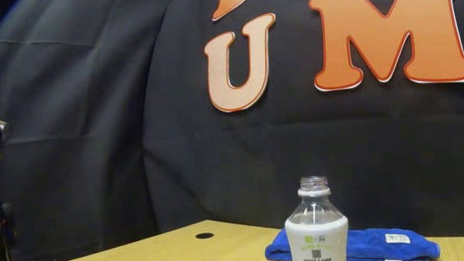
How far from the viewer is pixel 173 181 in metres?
0.77

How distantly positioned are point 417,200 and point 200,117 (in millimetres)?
528

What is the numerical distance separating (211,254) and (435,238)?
1.263ft

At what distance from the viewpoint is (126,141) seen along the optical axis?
82.9cm

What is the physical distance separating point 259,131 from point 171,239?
1.073ft

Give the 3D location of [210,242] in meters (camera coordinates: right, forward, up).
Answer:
(-0.058, 0.486, -0.241)

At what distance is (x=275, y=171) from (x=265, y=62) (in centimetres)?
24.5

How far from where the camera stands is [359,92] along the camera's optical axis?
0.38 metres

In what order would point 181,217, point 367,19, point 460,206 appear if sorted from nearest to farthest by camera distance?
1. point 460,206
2. point 367,19
3. point 181,217

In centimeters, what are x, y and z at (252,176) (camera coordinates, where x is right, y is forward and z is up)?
(4.1, 54.8, -10.8)

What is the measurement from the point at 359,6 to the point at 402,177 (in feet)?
1.12

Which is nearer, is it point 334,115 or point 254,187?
point 334,115

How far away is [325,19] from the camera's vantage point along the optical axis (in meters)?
0.42

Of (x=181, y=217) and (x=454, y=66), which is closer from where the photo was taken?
(x=454, y=66)

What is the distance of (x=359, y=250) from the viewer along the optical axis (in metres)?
0.29

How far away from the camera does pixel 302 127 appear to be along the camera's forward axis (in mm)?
455

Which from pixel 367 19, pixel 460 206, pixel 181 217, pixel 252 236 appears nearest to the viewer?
pixel 460 206

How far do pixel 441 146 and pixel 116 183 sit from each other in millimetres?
850

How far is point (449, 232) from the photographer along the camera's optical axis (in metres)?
0.27

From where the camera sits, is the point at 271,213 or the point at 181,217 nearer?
the point at 271,213

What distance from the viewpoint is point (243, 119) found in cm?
55.9

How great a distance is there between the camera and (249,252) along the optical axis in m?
0.40

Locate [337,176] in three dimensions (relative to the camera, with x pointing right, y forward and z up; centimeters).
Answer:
(17.5, 41.0, -8.7)
